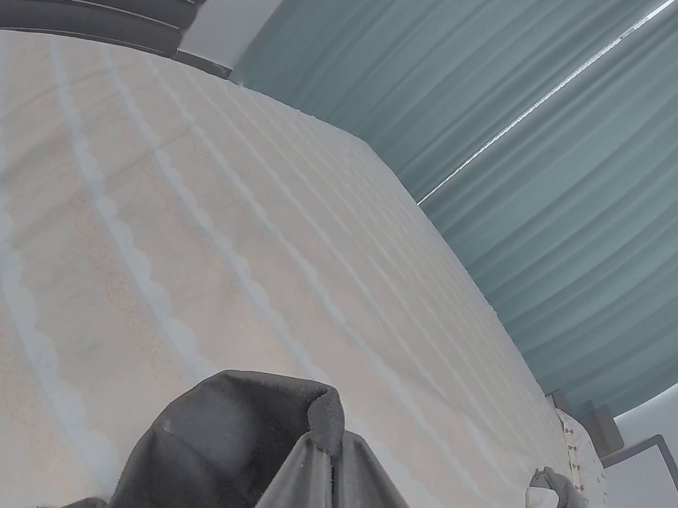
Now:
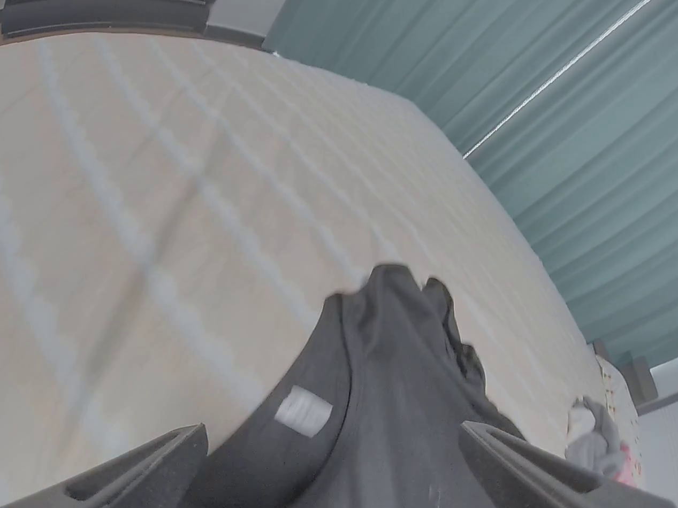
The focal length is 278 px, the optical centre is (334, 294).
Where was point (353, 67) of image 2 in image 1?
[315, 106]
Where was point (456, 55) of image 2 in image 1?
[418, 99]
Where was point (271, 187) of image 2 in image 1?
[88, 202]
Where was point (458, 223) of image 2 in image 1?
[391, 267]
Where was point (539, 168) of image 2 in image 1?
[496, 215]
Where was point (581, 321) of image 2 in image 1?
[539, 372]
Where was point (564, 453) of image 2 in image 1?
out of view
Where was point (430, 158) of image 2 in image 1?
[371, 194]
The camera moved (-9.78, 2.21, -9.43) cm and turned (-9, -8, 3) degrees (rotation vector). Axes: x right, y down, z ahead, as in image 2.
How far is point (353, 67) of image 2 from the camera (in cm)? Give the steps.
In image 1: (315, 106)
Lens distortion: too large to triangulate
Depth ≈ 135.5 cm
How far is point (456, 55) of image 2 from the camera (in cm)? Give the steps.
In image 1: (418, 99)
Lens distortion: too large to triangulate
Depth ≈ 104.3 cm
